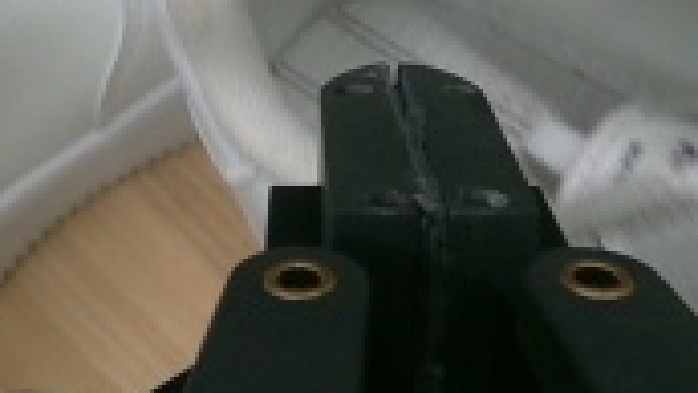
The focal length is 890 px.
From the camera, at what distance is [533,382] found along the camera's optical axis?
78 millimetres

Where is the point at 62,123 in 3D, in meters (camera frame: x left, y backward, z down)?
(0.066, -0.201, -0.017)

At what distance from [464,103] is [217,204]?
135 mm

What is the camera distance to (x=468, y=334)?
0.268 ft

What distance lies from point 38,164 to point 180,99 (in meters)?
0.04

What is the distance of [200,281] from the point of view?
22.2 centimetres

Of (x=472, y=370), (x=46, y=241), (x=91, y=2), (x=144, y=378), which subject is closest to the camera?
(x=472, y=370)

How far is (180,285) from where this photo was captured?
22.3cm

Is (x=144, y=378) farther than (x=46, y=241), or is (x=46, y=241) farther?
(x=46, y=241)

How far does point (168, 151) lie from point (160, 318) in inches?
1.72

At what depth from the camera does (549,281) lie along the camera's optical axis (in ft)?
0.24

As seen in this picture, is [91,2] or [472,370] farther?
[91,2]

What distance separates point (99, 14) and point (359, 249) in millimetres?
129

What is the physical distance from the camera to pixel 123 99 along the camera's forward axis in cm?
20.6

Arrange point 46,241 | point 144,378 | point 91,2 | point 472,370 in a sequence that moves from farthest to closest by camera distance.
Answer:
point 46,241 → point 144,378 → point 91,2 → point 472,370

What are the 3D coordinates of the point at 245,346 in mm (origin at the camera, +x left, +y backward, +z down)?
(8, -66, 11)

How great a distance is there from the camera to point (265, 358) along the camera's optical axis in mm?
64

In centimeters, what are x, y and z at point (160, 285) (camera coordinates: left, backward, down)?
(4.8, -22.5, 2.2)

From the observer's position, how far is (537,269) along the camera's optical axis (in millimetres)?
75

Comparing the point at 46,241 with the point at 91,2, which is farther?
the point at 46,241

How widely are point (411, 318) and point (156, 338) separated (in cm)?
14.9

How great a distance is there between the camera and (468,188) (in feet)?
0.28

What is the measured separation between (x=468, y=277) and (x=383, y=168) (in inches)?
0.56
